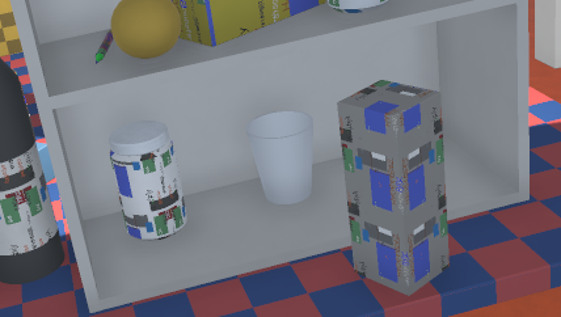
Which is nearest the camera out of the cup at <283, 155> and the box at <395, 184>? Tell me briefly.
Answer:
The box is closest.
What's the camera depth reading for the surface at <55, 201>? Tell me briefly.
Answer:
Close to 118.0 centimetres.
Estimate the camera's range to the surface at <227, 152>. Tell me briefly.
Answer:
Around 111.6 centimetres.
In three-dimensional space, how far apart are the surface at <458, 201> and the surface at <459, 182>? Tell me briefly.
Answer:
Approximately 4.4 centimetres.
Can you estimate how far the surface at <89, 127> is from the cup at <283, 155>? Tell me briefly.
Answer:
roughly 23.8 centimetres
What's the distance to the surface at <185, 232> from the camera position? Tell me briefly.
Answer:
Approximately 103.6 centimetres.
